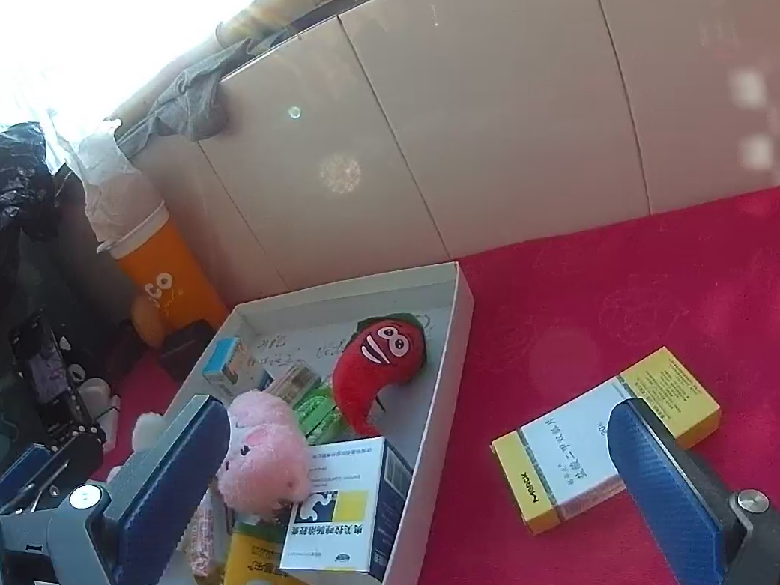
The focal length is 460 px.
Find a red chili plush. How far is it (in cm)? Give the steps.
Location: (381, 360)
Edges: (343, 348), (400, 385)
Size in pixels = sqrt((400 - 343)**2 + (385 - 348)**2) = 68 px
Actual size ~ 4.6 cm
Depth = focal length * actual size / size in pixels = 460 * 4.6 / 68 = 31.1 cm
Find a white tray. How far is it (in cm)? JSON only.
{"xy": [446, 379], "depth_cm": 28.6}
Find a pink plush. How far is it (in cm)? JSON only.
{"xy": [261, 458], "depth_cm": 21.4}
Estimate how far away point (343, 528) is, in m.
0.20
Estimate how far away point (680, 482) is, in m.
0.07
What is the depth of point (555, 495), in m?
0.20
